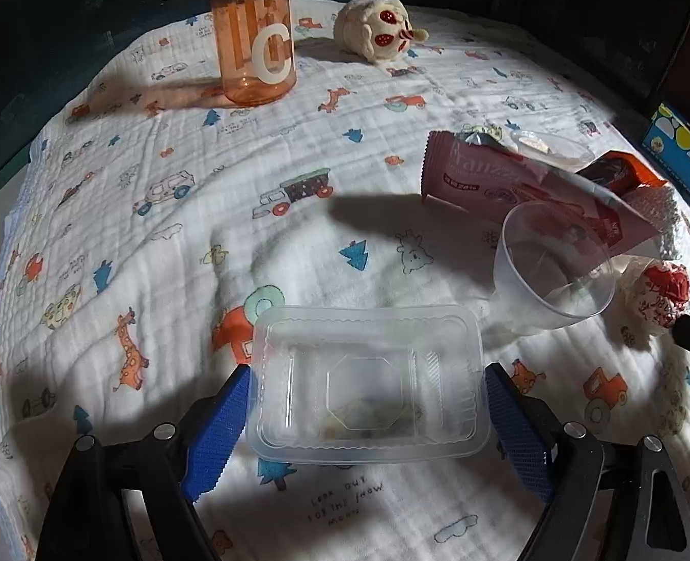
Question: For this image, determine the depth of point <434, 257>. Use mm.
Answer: 172

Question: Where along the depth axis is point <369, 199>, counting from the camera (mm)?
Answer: 192

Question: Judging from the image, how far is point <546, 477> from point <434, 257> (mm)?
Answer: 132

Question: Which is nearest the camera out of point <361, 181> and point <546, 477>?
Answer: point <546, 477>

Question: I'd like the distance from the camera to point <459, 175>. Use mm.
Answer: 154

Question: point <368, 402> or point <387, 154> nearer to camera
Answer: point <368, 402>

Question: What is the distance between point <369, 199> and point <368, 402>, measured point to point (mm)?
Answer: 121

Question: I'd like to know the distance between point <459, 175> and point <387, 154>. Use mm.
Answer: 78

